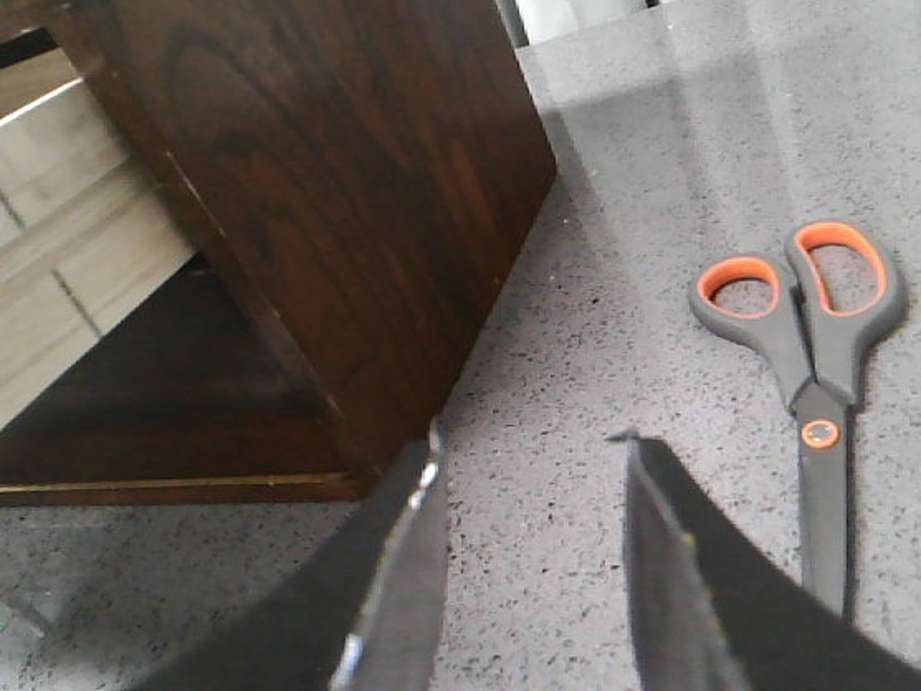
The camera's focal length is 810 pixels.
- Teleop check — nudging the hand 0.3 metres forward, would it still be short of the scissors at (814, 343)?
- No.
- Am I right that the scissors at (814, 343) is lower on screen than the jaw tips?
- No.
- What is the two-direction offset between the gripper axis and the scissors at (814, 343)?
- 0.100 metres to the right and 0.051 metres down.
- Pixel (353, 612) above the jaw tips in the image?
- No.
